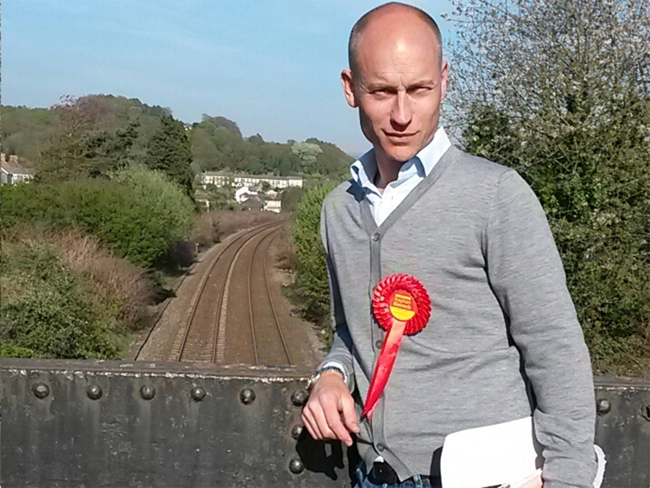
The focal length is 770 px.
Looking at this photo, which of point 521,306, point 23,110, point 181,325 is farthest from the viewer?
point 23,110

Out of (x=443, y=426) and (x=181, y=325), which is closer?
(x=443, y=426)

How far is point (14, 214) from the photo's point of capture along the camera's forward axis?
2786 centimetres

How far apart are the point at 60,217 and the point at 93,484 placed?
94.1 feet

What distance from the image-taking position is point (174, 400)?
2.16 metres

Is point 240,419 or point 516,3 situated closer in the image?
point 240,419

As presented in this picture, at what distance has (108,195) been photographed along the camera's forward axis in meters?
32.4

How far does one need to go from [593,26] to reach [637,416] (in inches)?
462

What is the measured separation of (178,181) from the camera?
161 ft

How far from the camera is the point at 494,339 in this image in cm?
165

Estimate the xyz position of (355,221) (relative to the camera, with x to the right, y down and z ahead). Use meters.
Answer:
(0.08, -0.06, 1.89)

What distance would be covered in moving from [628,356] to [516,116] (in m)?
4.35

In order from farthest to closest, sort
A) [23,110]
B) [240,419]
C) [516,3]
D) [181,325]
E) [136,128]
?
[23,110] → [136,128] → [181,325] → [516,3] → [240,419]

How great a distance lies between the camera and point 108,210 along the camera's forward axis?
31.2 meters

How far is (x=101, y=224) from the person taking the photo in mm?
30672

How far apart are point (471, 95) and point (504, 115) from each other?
36.2 inches

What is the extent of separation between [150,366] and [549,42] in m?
12.1

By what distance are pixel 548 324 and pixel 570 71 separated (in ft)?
39.4

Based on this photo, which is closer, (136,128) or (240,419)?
(240,419)

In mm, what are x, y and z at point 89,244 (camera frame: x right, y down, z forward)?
(-8456, 17, 27625)

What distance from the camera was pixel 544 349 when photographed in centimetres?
155

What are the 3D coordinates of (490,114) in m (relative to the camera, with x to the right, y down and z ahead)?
(2.89, -2.26, 13.41)

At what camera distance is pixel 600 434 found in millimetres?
2174
